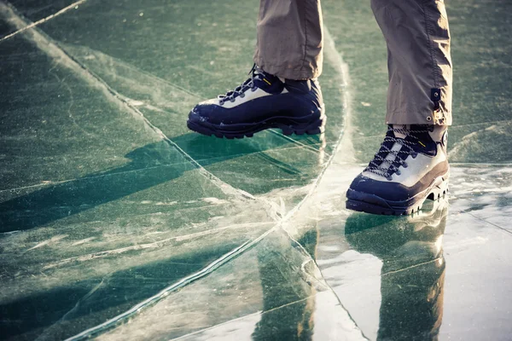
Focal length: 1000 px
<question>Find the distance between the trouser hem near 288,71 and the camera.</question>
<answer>218 cm</answer>
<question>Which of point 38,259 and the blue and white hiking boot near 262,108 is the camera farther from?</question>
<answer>the blue and white hiking boot near 262,108</answer>
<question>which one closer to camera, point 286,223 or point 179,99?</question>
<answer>point 286,223</answer>
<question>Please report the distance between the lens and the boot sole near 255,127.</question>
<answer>222 cm</answer>
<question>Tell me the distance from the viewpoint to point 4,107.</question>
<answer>237 cm</answer>
